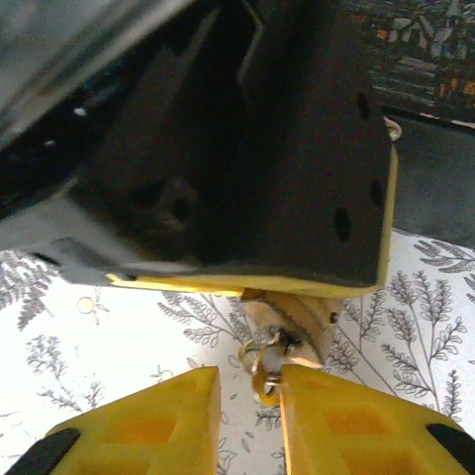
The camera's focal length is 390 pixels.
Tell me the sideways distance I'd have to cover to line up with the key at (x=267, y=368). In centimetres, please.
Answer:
right by 0.4 cm
